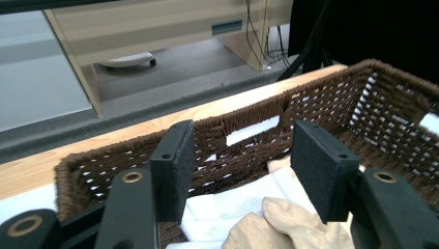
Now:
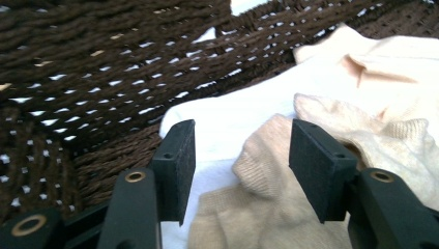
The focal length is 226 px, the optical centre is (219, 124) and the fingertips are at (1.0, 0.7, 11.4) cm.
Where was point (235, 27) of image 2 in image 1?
[228, 152]
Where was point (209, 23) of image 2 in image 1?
[213, 152]
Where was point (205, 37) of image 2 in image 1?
[210, 159]
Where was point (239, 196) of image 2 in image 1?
out of view
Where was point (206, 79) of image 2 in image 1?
[208, 180]
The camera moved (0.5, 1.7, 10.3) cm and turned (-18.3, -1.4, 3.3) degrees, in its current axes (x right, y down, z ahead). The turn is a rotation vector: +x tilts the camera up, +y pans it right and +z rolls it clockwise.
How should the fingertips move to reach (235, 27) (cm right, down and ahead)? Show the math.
Match in image 1: (228, 152)
Lens distortion: small
With the camera's turn undone = (228, 152) rotated by (18.3, 1.4, -3.3) degrees = (233, 78)
Parallax in y = 78 - 27 = 51 px
Pixels from centre = 78 - 124 = -46 px
Depth = (focal length × move down - pixels from centre × move ahead) / parallax = (226 × 1.7 - (-46) × 10.3) / 51 = (384.2 - (-473.8)) / 51 = 858 / 51 = 16.8 cm
Right of the camera = (x - centre x) × depth / focal length = (235 - 219) × 16.8 / 226 = 1.2 cm
Down from the camera = (y - centre y) × depth / focal length = (27 - 124) × 16.8 / 226 = -7.2 cm
From the fingertips = (right, down, depth) - fingertips = (1.2, -7.2, 16.8) - (1.0, 0.7, 11.4) = (0.2, -7.9, 5.4) cm
Between the fingers? no
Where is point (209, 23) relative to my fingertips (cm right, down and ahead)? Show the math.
Match in image 1: (213, 152)
Lens distortion: small
With the camera's turn undone = (213, 152) rotated by (18.3, 1.4, -3.3) degrees = (218, 79)
Parallax in y = 79 - 23 = 56 px
Pixels from centre = 79 - 124 = -45 px
Depth = (focal length × move down - pixels from centre × move ahead) / parallax = (226 × 1.7 - (-45) × 10.3) / 56 = (384.2 - (-463.5)) / 56 = 847.7 / 56 = 15.1 cm
Right of the camera = (x - centre x) × depth / focal length = (209 - 219) × 15.1 / 226 = -0.7 cm
Down from the camera = (y - centre y) × depth / focal length = (23 - 124) × 15.1 / 226 = -6.7 cm
From the fingertips = (right, down, depth) - fingertips = (-0.7, -6.7, 15.1) - (1.0, 0.7, 11.4) = (-1.7, -7.4, 3.7) cm
Between the fingers? no
